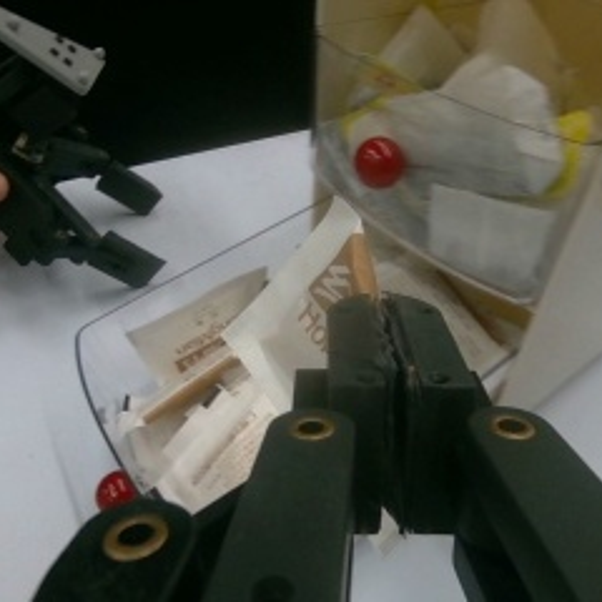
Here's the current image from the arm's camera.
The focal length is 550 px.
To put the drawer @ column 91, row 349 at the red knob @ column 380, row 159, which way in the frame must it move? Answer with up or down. Up
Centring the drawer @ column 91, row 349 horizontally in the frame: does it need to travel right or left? Right
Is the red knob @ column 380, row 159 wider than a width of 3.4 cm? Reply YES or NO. NO
